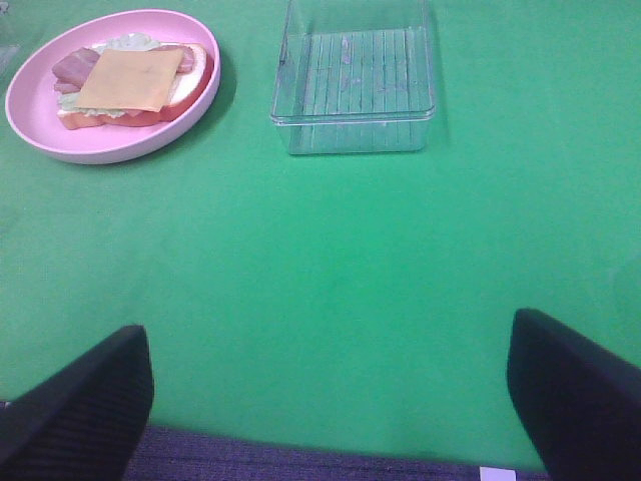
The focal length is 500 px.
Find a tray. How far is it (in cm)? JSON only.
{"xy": [353, 121], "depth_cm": 40.2}
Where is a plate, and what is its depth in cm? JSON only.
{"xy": [25, 110], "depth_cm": 48.6}
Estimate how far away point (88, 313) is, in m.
0.376
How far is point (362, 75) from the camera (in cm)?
48.9
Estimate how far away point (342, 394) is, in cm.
32.3
